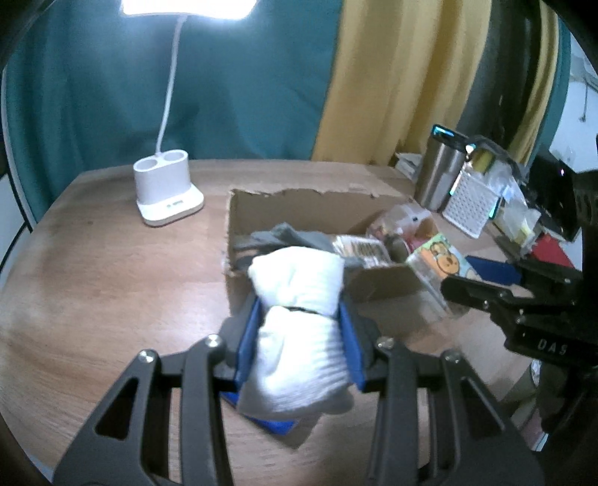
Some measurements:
1. Which object, the spot at (154, 271) or the rolled white sock located at (299, 329), has more distance to the camera?
The spot at (154, 271), by depth.
2. Range to the blue packet located at (273, 424) in centimetres?
12.7 cm, roughly.
3. Roughly how far is the spot at (358, 400) from the cardboard box located at (381, 278) in the actual scene in centimetres?
About 12.0 cm, straight-line.
4. What is the distance between the camera and the table located at (112, 280) in centimetres?
Roughly 20.3 cm.
5. Say the depth of the spot at (156, 156). (in centimetres)
Estimated at 28.8 cm.
